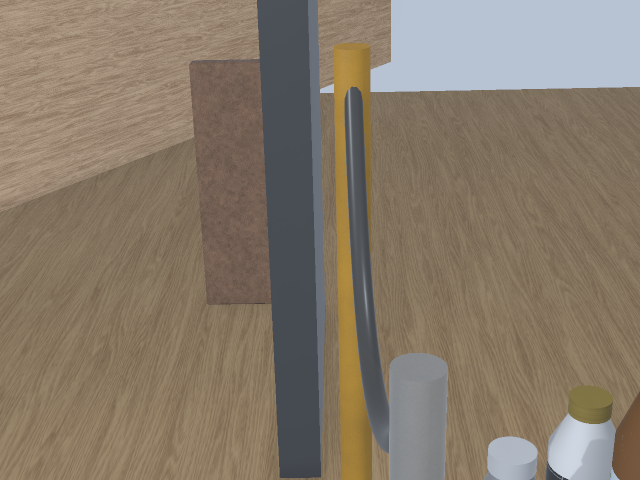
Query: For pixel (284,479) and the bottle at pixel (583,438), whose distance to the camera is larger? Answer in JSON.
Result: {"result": "pixel (284,479)"}
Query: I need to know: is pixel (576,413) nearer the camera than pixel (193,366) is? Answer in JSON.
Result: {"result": true}
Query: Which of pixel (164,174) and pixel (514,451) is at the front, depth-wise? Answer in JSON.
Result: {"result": "pixel (514,451)"}
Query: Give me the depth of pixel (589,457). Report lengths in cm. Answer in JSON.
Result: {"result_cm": 66}
